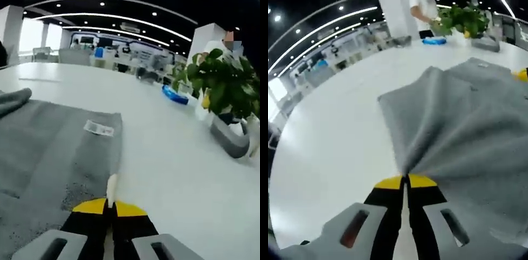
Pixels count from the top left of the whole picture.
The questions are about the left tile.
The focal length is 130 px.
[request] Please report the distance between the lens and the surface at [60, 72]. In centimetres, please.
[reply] 56.1 centimetres
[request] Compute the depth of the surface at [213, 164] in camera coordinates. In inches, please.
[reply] 9.2 inches
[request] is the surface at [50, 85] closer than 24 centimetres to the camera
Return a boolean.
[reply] false
